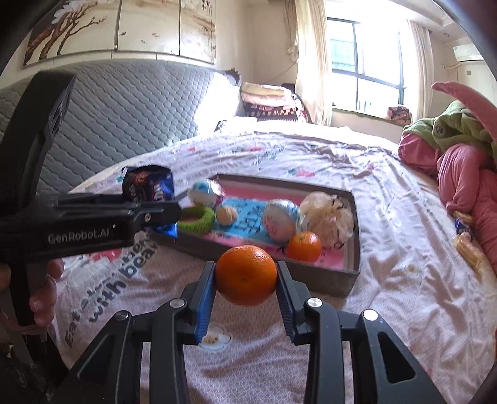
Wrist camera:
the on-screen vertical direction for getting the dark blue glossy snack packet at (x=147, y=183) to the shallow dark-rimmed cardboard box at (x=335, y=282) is down
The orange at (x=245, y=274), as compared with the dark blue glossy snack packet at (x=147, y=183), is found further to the right in the image.
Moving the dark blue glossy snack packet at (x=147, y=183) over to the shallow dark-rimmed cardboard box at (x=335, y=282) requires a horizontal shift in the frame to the right.
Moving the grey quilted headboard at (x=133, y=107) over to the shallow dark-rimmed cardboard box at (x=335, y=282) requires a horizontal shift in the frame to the right.
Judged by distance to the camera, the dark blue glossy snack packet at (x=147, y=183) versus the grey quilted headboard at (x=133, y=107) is closer.
